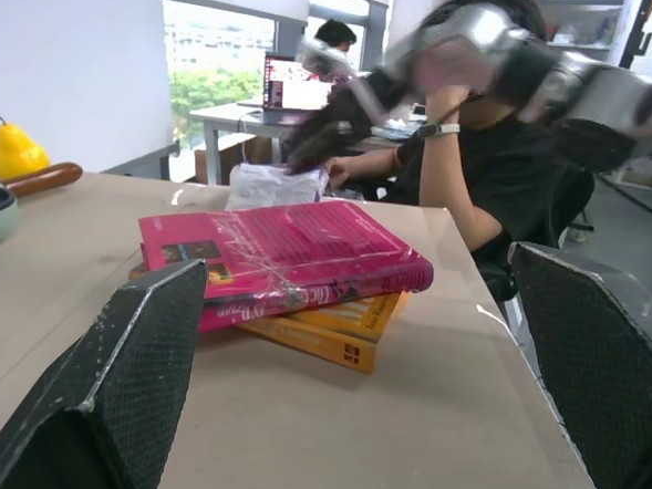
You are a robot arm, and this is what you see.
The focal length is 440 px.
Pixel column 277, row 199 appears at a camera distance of 61.1 cm.
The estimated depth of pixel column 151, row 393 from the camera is 7.0 cm.
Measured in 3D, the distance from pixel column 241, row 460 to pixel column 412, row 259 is 22.5 cm.
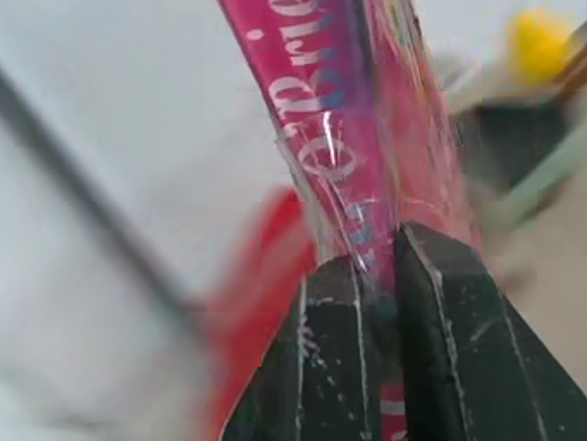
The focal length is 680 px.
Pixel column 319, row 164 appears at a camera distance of 9.8 cm.
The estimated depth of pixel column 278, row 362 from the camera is 7.1 cm.
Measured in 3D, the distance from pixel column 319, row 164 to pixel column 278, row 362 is 3.5 cm.
